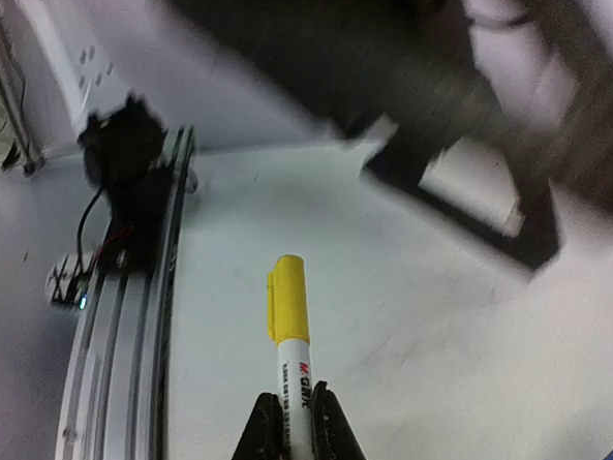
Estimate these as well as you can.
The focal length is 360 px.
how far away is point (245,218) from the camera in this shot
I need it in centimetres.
Around 45.2 cm.
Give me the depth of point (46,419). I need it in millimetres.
236 mm.
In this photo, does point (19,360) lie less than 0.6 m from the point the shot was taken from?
yep
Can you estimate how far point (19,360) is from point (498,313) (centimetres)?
Approximately 52.6 cm.
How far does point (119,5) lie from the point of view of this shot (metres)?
The depth is 0.394 m.
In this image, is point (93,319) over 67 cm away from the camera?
nope
